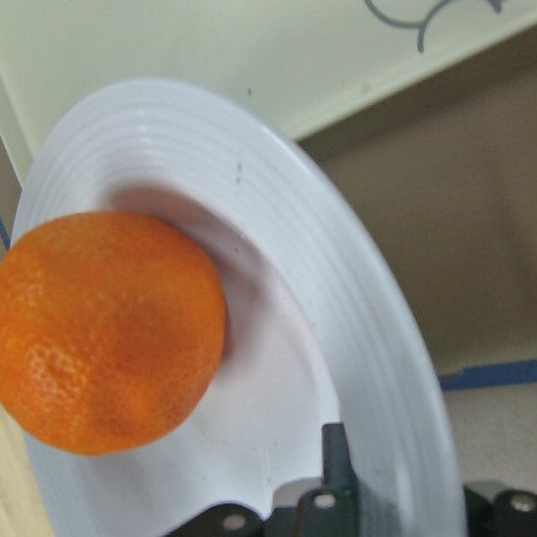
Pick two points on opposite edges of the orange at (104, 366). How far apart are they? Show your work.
Real size ≈ 6.8 cm
Endpoints: (104, 212), (104, 453)
Size in pixels = 453 − 212 = 241 px
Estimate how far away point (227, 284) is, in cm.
16.2
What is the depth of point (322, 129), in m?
0.229
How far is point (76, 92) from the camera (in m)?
0.298
